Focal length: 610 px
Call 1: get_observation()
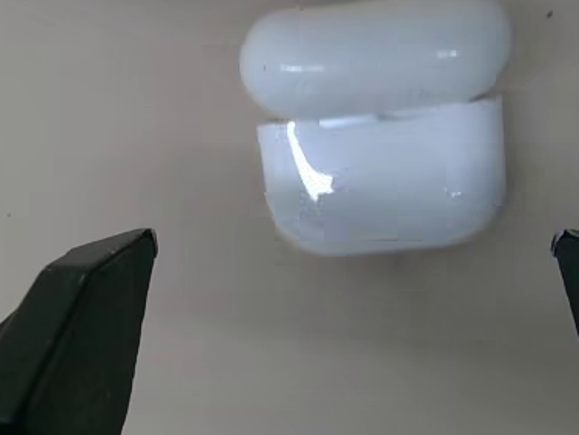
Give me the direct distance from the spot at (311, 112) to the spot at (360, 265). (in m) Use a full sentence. The distance from the spot at (311, 112) to the spot at (360, 265) is 0.034 meters.
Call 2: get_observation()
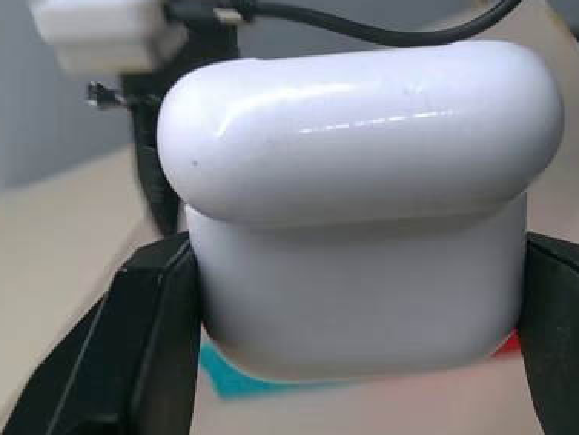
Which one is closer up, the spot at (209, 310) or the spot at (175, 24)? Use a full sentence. Of the spot at (209, 310) and the spot at (175, 24), the shallower in depth is the spot at (209, 310).
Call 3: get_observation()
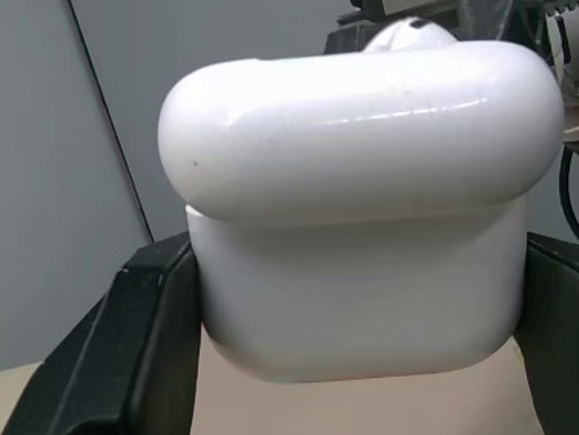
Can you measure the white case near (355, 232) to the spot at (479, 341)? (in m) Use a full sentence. The segment joining the white case near (355, 232) and the spot at (479, 341) has a length of 0.026 meters.
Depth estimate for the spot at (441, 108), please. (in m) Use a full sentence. The spot at (441, 108) has a depth from the camera of 0.070 meters.
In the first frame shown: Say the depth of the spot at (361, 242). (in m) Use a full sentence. Seen from the camera, the spot at (361, 242) lies at a depth of 0.114 meters.
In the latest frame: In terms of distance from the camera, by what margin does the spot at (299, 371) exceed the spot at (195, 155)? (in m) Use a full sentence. How much farther the spot at (299, 371) is than the spot at (195, 155) from the camera: 0.022 meters.
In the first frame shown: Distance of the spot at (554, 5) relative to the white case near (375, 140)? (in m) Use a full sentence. Measured in 3D, the distance from the white case near (375, 140) to the spot at (554, 5) is 0.047 meters.
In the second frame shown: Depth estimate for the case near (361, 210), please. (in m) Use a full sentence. The estimated depth of the case near (361, 210) from the camera is 0.075 meters.
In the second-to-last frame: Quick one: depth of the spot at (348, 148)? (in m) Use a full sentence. The distance between the camera and the spot at (348, 148) comes out to 0.071 meters.
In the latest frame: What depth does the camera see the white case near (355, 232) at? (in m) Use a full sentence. The distance between the camera and the white case near (355, 232) comes out to 0.084 meters.
